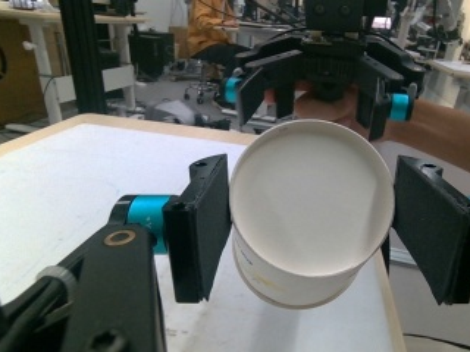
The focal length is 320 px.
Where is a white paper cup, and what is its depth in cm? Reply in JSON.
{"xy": [312, 185], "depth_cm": 9.6}
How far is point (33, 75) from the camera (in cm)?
204.0
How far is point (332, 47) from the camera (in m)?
0.23
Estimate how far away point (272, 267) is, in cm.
8.8
